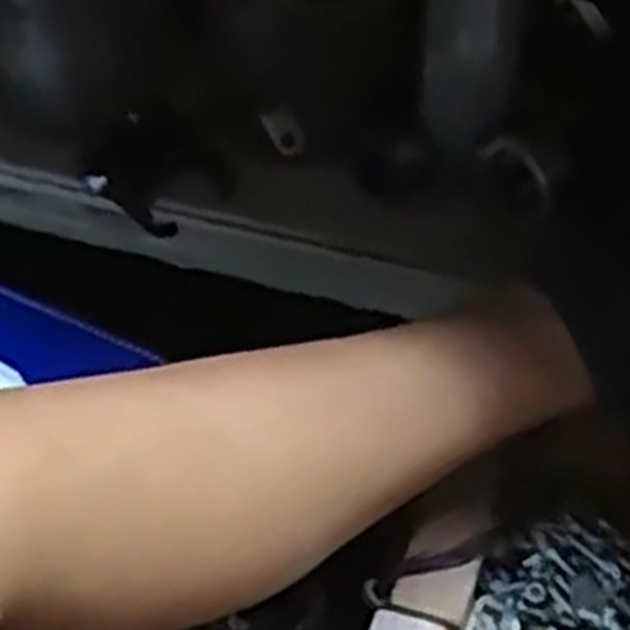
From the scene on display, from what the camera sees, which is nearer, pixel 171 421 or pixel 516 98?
pixel 171 421

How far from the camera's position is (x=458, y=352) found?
566 millimetres

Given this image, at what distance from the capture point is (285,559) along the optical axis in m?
0.511

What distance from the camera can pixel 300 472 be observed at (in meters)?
0.507

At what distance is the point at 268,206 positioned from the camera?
736mm

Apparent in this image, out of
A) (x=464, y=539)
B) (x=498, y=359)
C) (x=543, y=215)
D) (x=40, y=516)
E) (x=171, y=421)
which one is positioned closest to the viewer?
(x=40, y=516)

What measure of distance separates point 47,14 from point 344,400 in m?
0.350

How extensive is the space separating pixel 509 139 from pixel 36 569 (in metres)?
0.398

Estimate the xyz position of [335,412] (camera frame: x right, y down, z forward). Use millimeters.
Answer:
(9, 42, 523)

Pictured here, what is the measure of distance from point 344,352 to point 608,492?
21.6cm

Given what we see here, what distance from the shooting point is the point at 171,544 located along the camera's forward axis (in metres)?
0.467

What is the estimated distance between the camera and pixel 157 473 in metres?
0.473

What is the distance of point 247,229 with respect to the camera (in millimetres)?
717

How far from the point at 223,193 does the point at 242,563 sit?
30.6cm

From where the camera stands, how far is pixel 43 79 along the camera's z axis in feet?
2.506

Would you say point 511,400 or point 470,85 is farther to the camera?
point 470,85

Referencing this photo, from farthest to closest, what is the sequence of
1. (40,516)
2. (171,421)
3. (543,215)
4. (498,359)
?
(543,215), (498,359), (171,421), (40,516)

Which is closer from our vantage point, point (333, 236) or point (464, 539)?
point (464, 539)

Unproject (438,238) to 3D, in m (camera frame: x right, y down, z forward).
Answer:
(0.078, -0.049, 0.735)

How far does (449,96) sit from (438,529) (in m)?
0.251

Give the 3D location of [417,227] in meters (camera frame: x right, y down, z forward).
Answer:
(0.065, -0.056, 0.735)

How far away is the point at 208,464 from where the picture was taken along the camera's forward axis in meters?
0.489
